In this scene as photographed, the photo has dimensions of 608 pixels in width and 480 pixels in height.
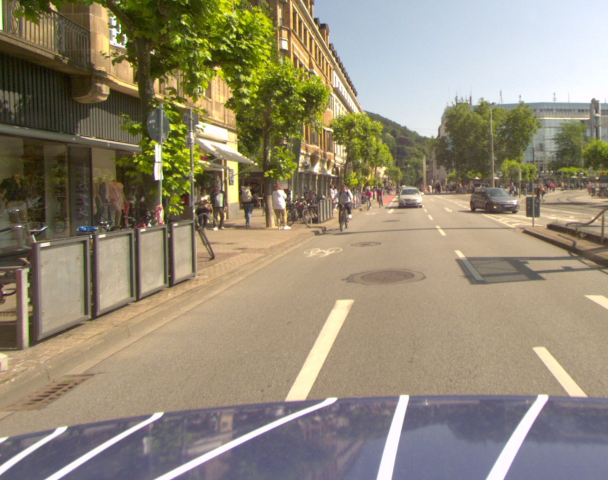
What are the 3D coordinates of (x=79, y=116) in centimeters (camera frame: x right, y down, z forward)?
(-524, -311, 1146)

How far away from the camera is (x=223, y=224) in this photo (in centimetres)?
1907

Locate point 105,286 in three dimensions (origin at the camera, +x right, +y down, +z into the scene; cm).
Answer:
(-220, 50, 567)

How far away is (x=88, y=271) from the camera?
5.38 meters

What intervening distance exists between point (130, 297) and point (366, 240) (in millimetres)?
7955

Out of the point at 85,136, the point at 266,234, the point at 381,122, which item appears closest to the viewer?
the point at 85,136

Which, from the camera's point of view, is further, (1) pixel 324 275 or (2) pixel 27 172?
(2) pixel 27 172

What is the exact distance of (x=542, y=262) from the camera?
9226mm

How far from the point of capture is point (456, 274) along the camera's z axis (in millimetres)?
8281

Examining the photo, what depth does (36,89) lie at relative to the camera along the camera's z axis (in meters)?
10.4

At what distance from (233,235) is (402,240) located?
5.69 metres

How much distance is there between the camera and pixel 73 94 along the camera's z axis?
11.1 meters

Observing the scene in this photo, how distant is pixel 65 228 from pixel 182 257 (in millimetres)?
5500

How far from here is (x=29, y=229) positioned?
1121 cm

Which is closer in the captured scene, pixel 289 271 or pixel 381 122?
pixel 289 271

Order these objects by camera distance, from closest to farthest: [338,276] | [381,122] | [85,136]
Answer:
1. [338,276]
2. [85,136]
3. [381,122]

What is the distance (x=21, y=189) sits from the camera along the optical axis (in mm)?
10710

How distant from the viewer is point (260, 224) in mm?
18515

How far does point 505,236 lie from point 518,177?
154ft

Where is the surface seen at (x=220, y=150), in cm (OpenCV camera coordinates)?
(-323, -386, 1842)

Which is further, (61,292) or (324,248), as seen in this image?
(324,248)

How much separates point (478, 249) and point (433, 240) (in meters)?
2.16

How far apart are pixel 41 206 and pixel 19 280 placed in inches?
294
